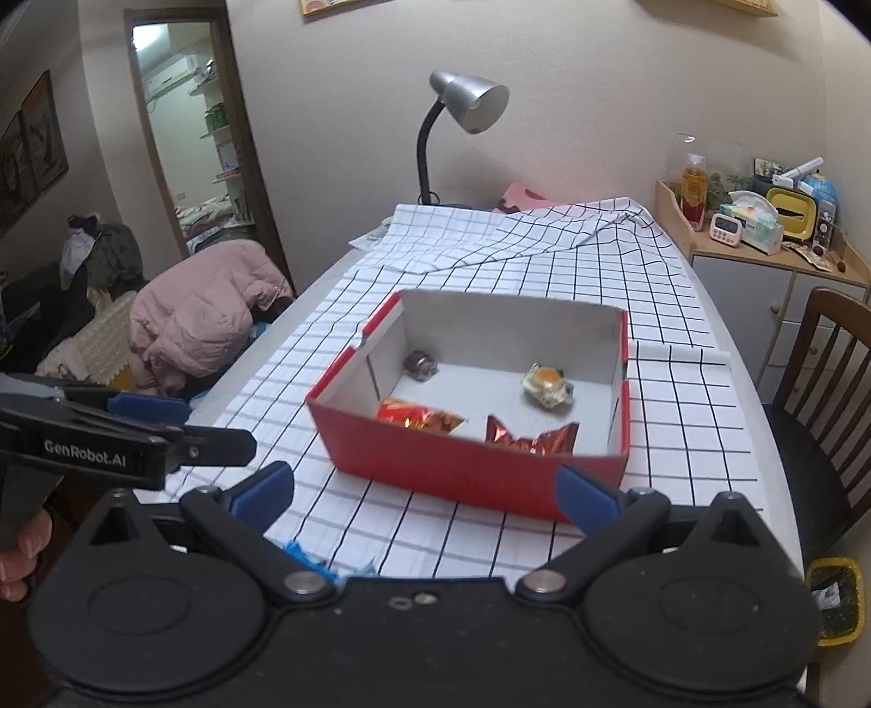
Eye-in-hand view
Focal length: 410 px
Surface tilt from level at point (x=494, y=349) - 86°
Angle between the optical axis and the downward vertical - 54°
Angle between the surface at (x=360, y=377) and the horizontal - 89°
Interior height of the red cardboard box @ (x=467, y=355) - 0.103 m
